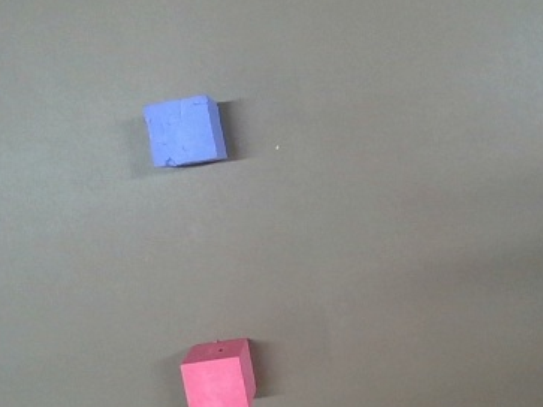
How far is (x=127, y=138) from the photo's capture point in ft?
2.048

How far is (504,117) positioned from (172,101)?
344 millimetres

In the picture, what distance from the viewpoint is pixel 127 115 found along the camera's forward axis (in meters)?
0.622

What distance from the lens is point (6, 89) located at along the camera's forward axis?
24.86 inches

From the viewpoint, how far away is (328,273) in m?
0.615

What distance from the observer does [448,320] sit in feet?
1.991

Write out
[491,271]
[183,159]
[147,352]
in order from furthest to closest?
[147,352], [491,271], [183,159]

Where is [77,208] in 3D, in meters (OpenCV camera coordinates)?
(-0.204, 0.006, 0.634)

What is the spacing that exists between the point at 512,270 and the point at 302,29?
33.5 cm

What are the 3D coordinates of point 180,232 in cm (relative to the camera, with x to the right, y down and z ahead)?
(-9.6, 3.2, 62.7)

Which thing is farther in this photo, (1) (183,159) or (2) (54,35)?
(2) (54,35)

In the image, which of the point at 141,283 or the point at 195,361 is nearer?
the point at 195,361

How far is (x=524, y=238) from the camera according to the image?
594mm

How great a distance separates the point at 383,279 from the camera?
610 millimetres

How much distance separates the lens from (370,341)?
616 millimetres

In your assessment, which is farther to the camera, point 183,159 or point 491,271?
point 491,271

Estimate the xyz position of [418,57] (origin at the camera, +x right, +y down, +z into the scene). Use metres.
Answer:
(0.150, -0.149, 0.592)

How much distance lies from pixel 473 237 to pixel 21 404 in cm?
52.9

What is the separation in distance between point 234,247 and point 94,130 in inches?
7.40

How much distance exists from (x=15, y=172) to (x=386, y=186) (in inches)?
15.35

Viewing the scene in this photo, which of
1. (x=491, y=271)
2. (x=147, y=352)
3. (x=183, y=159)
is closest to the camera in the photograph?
(x=183, y=159)

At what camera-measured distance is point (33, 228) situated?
0.640 meters
